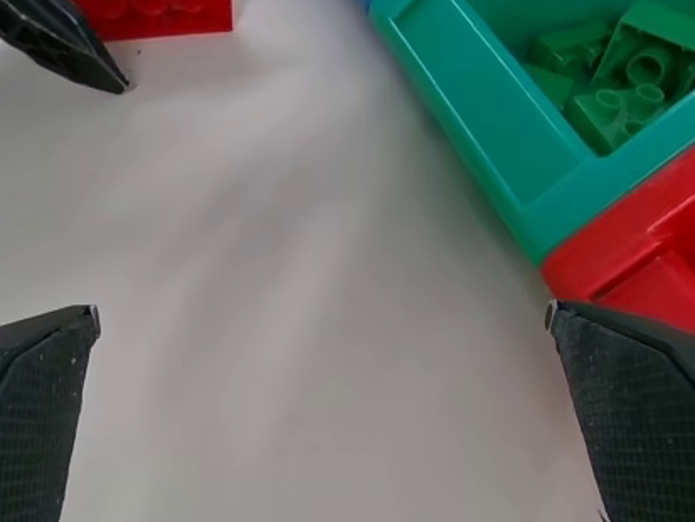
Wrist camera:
<question>Quick one: depth of pixel (209, 453)?</question>
<answer>16.2 centimetres.</answer>
<question>Pixel (418, 364) and pixel (428, 152): which is further from the camera?</question>
<answer>I think pixel (428, 152).</answer>
<question>From the camera's point of view, is pixel (127, 21) or pixel (349, 270) farther away?</question>
<answer>Pixel (127, 21) is deeper.</answer>
<question>How distant is pixel (428, 152) from pixel (288, 162)?</question>
<answer>About 4.9 centimetres.</answer>
<question>i need the depth for pixel (288, 162)</question>
<answer>About 22.8 centimetres from the camera.</answer>
<question>Pixel (187, 86) — depth?</question>
<answer>Approximately 24.9 centimetres.</answer>
<question>Judging from the image, how far is pixel (418, 364) from pixel (127, 21)?</question>
<answer>Just about 17.5 centimetres.</answer>
